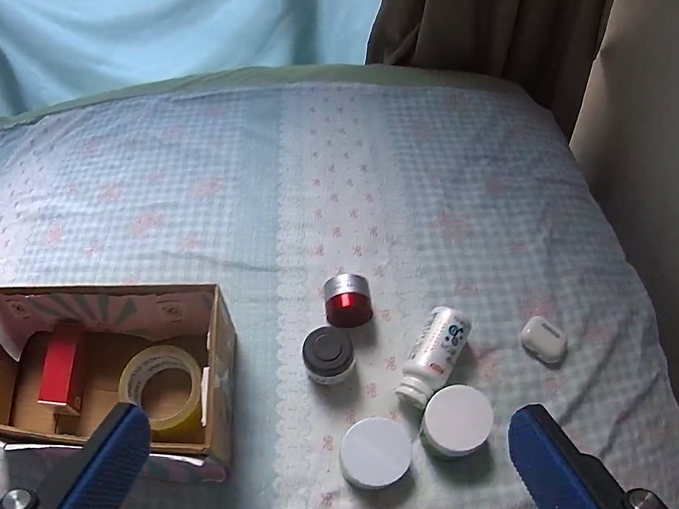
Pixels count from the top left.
### To keep the white pill bottle seen at (435, 353) from colliding with the black-lidded jar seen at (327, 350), which sideways direction in the image should it not be moved, right or left?
Left

### If the robot finishes with the white pill bottle seen at (435, 353) and moves on to the yellow tape roll, is its sideways motion in the image to the right or left?
Left

### If the black-lidded jar and the yellow tape roll exchange spots in this image, where does the black-lidded jar sit relative to the yellow tape roll, right or left?
Left

### Dragging the cardboard box seen at (123, 321) to the left in the image: toward the centre or away from the centre?
Away from the centre

